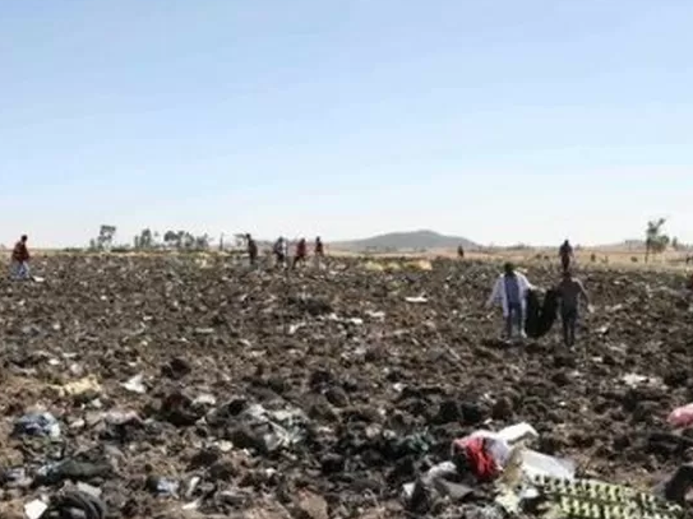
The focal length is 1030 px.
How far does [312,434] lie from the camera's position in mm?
9726

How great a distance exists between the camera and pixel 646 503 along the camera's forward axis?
693 cm

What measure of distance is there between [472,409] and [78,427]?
3.93 metres

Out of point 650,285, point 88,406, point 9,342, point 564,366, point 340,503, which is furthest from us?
point 650,285

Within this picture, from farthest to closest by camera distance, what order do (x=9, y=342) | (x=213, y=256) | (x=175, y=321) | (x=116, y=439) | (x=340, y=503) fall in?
(x=213, y=256) > (x=175, y=321) > (x=9, y=342) > (x=116, y=439) > (x=340, y=503)

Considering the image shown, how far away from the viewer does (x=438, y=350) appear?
16269mm

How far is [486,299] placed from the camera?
91.2 ft

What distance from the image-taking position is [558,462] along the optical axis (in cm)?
800

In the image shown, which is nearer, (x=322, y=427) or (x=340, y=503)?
(x=340, y=503)

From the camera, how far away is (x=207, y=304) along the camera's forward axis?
969 inches

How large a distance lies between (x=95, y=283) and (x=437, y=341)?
51.8 ft

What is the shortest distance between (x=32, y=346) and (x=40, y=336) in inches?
61.9

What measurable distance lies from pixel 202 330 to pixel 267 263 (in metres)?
25.3

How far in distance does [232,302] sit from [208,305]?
0.67 m

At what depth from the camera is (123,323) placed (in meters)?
20.3

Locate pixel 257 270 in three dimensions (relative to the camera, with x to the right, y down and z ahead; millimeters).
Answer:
(-3329, 430, 38239)

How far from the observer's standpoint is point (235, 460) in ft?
28.6

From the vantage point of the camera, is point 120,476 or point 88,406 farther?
point 88,406

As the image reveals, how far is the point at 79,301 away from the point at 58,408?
45.1 ft

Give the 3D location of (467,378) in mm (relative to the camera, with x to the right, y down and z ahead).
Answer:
(1559, 1531, 13323)

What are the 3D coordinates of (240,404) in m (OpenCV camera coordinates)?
(-1.11, 1.52, 10.70)

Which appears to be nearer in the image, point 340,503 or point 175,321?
point 340,503

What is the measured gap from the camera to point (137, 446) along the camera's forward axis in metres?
9.33
